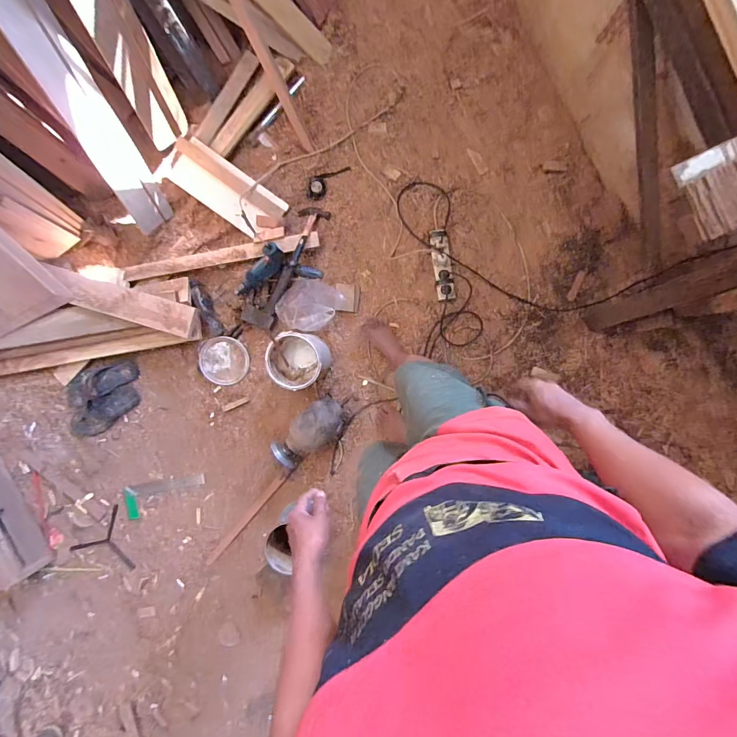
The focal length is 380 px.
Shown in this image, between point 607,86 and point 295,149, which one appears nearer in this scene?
point 607,86

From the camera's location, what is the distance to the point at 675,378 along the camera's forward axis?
1220mm

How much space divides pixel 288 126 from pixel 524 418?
1405 millimetres

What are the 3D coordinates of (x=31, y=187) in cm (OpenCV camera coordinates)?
(-120.2, -64.7, 136.6)

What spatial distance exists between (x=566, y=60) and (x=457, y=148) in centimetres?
42.2

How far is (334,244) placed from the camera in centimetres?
142.6

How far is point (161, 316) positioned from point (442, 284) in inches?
38.73

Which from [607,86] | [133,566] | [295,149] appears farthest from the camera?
[133,566]

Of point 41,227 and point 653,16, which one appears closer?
point 653,16

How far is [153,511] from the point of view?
1.555m

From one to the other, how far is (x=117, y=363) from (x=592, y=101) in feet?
6.345

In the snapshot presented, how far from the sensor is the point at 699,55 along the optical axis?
2.457 feet

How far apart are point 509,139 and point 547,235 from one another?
39.7 centimetres

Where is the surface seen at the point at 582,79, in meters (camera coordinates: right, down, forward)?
(0.695, -0.939, 1.240)

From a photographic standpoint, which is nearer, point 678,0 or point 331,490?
point 678,0

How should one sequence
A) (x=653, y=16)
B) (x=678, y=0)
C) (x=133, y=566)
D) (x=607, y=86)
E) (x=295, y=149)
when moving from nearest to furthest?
1. (x=678, y=0)
2. (x=653, y=16)
3. (x=607, y=86)
4. (x=295, y=149)
5. (x=133, y=566)

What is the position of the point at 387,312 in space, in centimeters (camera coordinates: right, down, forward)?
(6.8, -20.5, 141.3)

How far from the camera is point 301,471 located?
1.470 m

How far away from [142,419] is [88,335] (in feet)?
1.251

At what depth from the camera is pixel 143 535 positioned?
1561 mm

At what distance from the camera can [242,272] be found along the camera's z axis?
146.9cm

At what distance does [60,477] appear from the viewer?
1539mm

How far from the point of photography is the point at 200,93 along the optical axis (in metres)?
1.440
